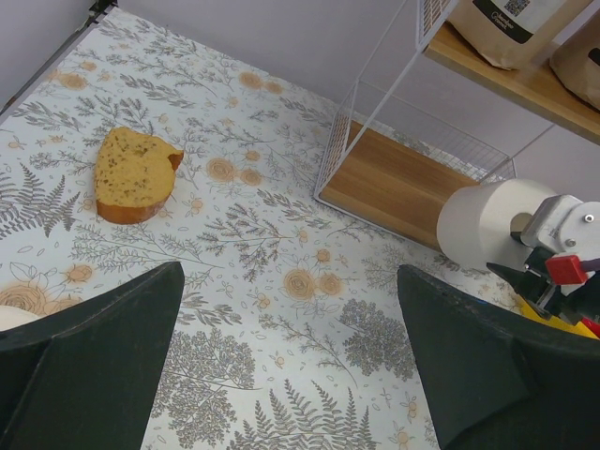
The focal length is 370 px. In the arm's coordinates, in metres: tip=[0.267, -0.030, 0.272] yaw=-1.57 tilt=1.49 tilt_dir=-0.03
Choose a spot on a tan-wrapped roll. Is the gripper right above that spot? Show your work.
Tan-wrapped roll: at (576, 60)
Going straight down, the gripper lands at: (189, 389)
Offset right in the image ≈ 0.293 m
Offset up in the image ≈ 0.282 m
Image right, in the arm's axes = (cos(yaw), sin(yaw)) = (cos(-1.57), sin(-1.57)) = (0.001, -1.000)
Image up, in the arm's axes = (-sin(yaw), cos(yaw)) = (1.000, 0.001)
Move = offset right * image right + offset up * image up = 0.293 * (0.001, -1.000) + 0.282 * (1.000, 0.001) = (0.282, -0.293) m
Goal = tip + move = (0.267, -0.030) + (0.282, -0.293) = (0.549, -0.323) m
Distance to move = sqrt(0.282^2 + (-0.293)^2) = 0.407 m
Lined up (within 0.02 m)? 0.407 >= 0.02, so no
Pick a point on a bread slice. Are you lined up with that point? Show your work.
Bread slice: at (136, 164)
Going straight down, the gripper lands at: (189, 389)
Offset right in the image ≈ -0.101 m
Offset up in the image ≈ 0.224 m
Image right, in the arm's axes = (cos(yaw), sin(yaw)) = (cos(-1.57), sin(-1.57)) = (0.001, -1.000)
Image up, in the arm's axes = (-sin(yaw), cos(yaw)) = (1.000, 0.001)
Move = offset right * image right + offset up * image up = -0.101 * (0.001, -1.000) + 0.224 * (1.000, 0.001) = (0.224, 0.101) m
Goal = tip + move = (0.267, -0.030) + (0.224, 0.101) = (0.491, 0.071) m
Distance to move = sqrt(0.224^2 + 0.101^2) = 0.246 m
Lined up (within 0.02 m)? 0.246 >= 0.02, so no
